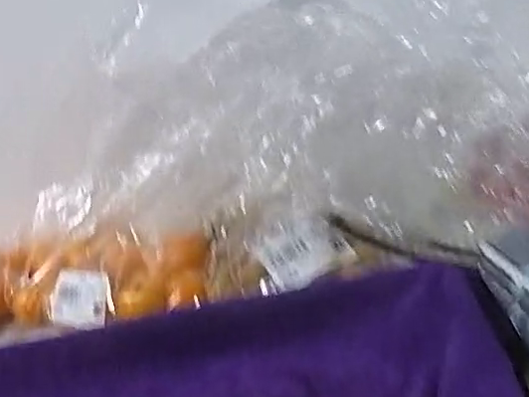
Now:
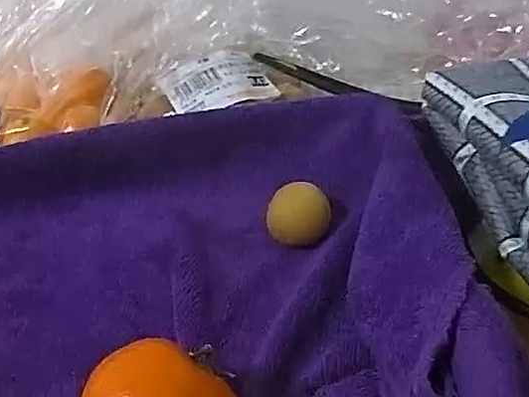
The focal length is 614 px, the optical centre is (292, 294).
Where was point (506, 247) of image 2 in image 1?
out of view
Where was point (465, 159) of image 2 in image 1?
[519, 318]
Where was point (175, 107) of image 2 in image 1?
[273, 276]
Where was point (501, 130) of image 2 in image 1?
out of view
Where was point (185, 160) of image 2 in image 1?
[290, 326]
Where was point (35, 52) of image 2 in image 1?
[133, 220]
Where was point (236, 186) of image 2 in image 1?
[336, 347]
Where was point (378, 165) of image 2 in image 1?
[449, 325]
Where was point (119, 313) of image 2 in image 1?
out of view
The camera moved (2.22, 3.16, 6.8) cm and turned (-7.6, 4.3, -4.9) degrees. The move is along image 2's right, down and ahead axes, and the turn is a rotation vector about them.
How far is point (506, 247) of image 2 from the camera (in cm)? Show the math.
Same point in image 1: out of view, so can't triangulate
Depth ≈ 20.7 cm
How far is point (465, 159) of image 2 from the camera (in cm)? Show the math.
Same point in image 1: (519, 318)
Lens distortion: too large to triangulate
Depth ≈ 22.4 cm
